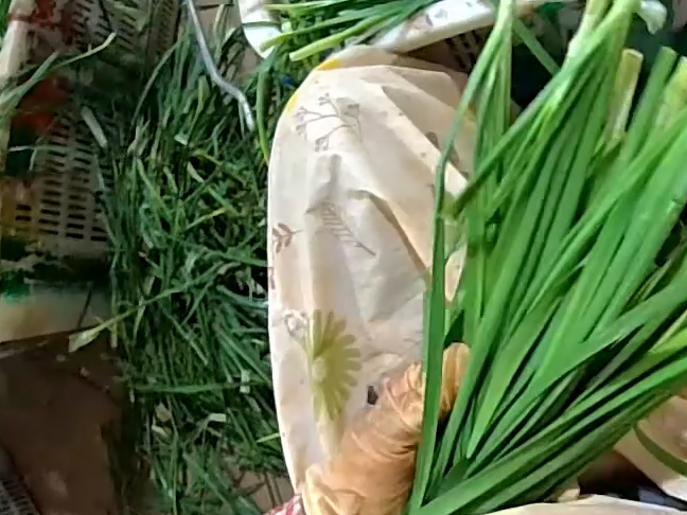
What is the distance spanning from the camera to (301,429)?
16.63 inches

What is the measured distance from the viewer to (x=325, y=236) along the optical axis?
15.21 inches

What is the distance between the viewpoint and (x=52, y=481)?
1031 millimetres

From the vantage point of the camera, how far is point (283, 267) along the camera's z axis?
0.403 metres

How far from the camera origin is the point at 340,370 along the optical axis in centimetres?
41.0

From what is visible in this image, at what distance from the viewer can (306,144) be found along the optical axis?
0.379m
